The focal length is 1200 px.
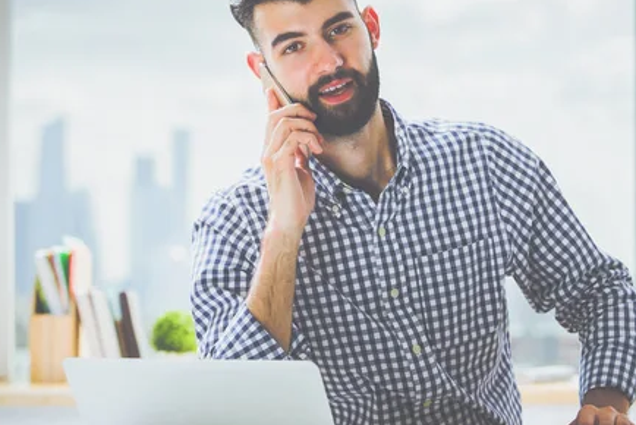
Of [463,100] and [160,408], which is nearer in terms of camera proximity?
[160,408]

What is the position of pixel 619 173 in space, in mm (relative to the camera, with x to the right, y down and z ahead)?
(970, -125, 3829)

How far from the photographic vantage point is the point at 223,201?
2204mm

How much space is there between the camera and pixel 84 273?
369cm

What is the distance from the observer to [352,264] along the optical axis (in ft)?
7.13

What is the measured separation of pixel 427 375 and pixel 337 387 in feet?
0.55

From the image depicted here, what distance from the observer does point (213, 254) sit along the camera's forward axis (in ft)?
6.98

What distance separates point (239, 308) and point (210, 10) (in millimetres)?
2045

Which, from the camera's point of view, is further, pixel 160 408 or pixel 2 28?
pixel 2 28

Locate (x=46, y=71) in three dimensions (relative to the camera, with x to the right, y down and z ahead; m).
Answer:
(-0.87, -0.45, 3.87)

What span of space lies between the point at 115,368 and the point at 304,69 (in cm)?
91

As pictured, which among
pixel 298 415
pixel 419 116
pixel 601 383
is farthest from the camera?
pixel 419 116

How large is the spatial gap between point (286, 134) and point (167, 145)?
180 centimetres

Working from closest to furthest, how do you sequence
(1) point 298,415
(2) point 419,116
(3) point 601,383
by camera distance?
(1) point 298,415, (3) point 601,383, (2) point 419,116

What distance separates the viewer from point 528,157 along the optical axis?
2311mm

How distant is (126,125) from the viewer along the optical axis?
384cm

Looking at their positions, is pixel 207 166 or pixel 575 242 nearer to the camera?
pixel 575 242

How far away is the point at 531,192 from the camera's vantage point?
7.43 ft

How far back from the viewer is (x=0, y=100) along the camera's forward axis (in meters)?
3.81

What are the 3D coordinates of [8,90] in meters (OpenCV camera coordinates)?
(-0.98, -0.39, 3.81)

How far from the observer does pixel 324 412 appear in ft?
4.39

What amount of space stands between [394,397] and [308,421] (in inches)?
32.8

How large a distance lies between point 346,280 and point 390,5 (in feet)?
6.10
